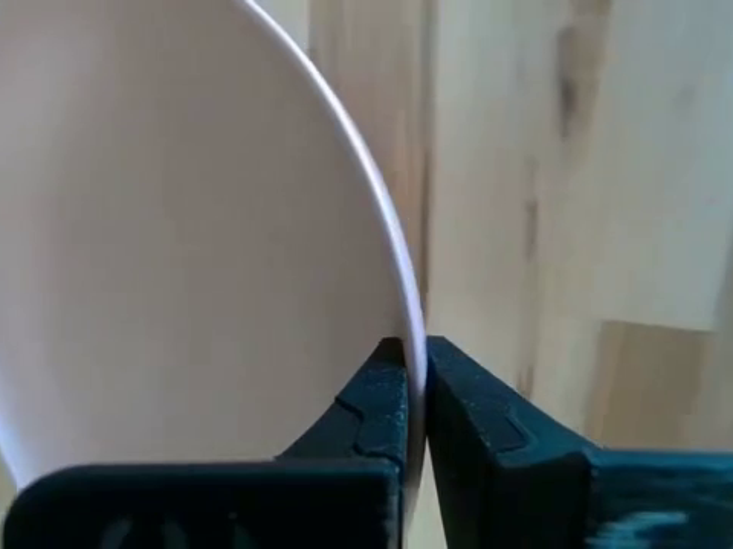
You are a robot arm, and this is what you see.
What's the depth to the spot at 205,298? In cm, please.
approximately 15.0 cm
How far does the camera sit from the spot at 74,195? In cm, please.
approximately 15.6 cm
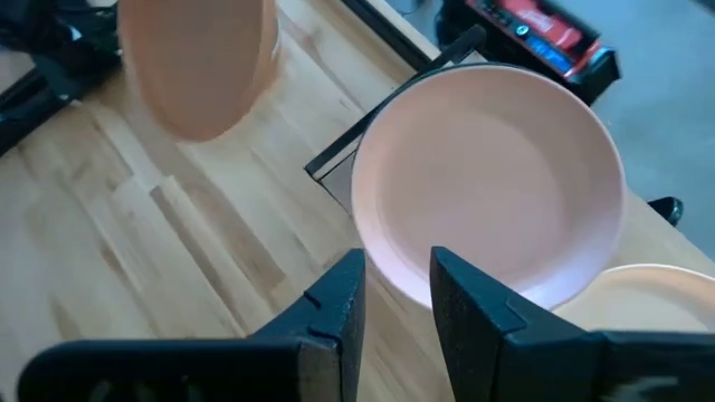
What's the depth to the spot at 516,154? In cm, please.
approximately 29.0 cm
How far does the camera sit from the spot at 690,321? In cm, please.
approximately 27.5 cm
